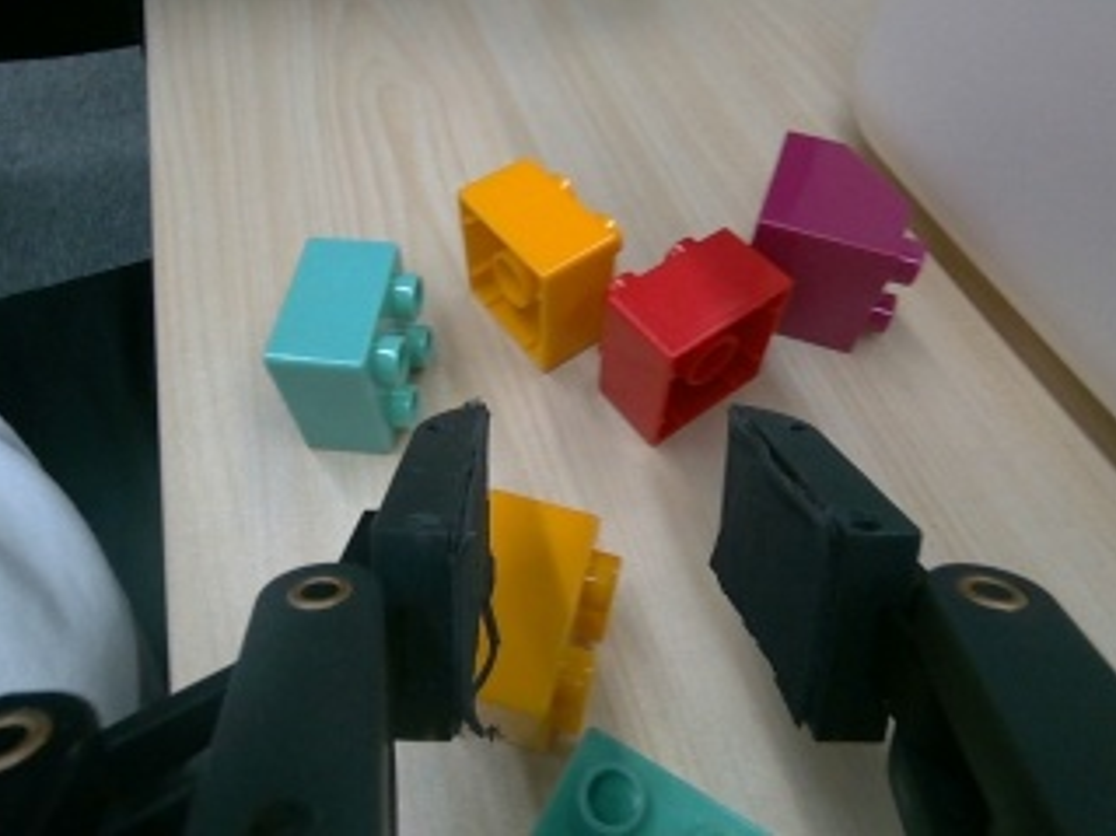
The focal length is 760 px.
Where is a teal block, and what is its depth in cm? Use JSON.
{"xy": [348, 348], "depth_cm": 13.7}
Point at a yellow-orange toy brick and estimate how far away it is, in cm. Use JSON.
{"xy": [544, 246], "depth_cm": 15.1}
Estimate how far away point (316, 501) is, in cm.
15.6
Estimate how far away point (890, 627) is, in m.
0.073
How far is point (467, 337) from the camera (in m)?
0.178
